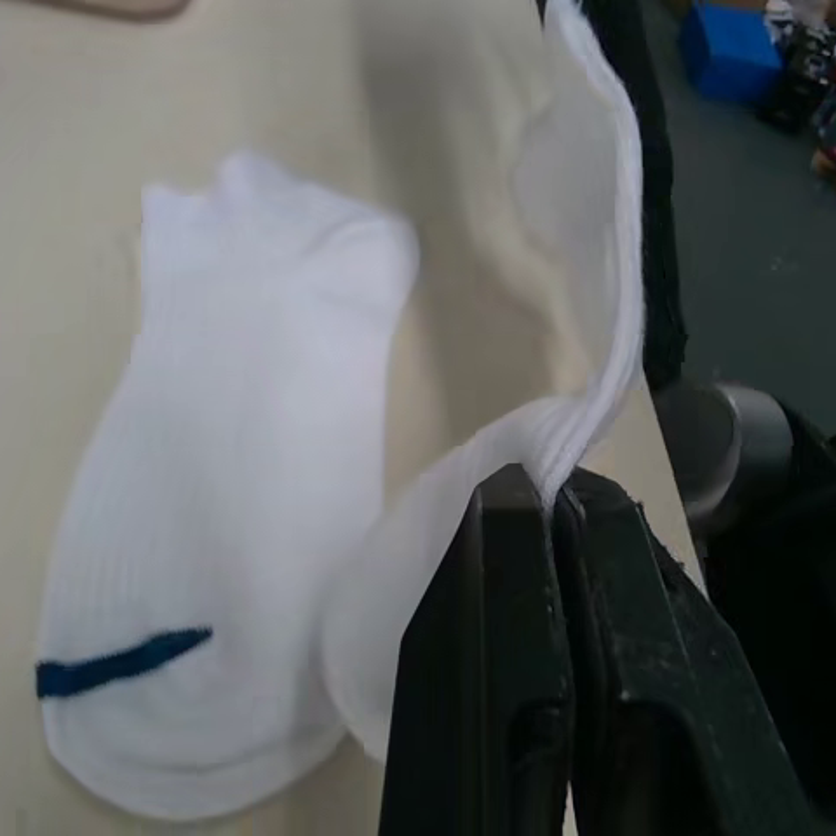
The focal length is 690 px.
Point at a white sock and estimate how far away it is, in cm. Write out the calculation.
Position in the image: (229, 483)
Endpoints: (80, 464), (377, 516)
Span in pixels = √((377 - 80)² + (516 - 464)²) = 302 px
Actual span ≈ 8.3 cm
Distance from the camera = focal length · actual span / span in pixels = 690 · 8.3 / 302 = 19.0 cm
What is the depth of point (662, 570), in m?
0.07
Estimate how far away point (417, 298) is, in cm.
25.4
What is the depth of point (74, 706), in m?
0.15
